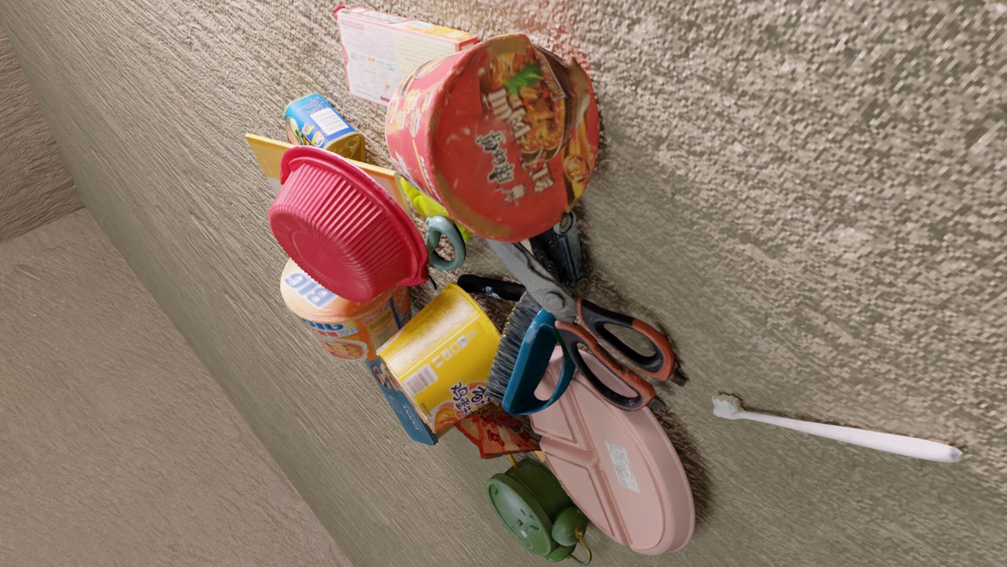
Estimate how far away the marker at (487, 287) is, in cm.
72.5
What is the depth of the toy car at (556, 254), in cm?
60.4
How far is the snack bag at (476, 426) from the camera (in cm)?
86.6
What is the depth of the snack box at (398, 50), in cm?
62.5
